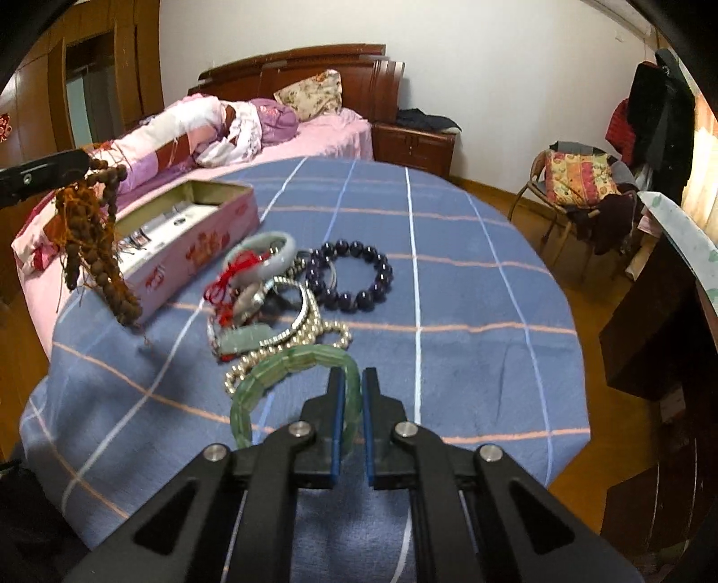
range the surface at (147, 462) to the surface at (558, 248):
142 centimetres
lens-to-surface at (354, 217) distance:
32 centimetres
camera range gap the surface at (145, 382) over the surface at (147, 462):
4 centimetres
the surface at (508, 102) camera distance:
130 centimetres
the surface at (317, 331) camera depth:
19 centimetres
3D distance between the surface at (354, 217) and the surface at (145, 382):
28 centimetres
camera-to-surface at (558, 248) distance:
97 centimetres
